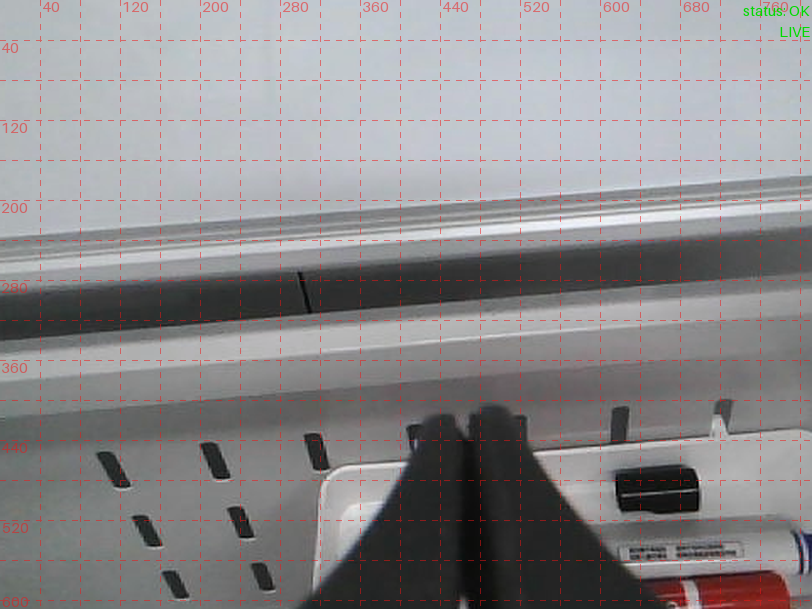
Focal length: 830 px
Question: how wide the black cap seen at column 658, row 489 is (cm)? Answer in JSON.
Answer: {"answer_cm": 1.9}

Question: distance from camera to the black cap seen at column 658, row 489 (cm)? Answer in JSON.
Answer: {"answer_cm": 33.4}

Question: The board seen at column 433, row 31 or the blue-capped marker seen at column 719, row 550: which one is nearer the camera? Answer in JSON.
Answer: {"answer": "board"}

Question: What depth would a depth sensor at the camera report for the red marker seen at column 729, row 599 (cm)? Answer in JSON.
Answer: {"answer_cm": 31.3}

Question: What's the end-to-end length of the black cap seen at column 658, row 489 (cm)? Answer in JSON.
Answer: {"answer_cm": 3.3}

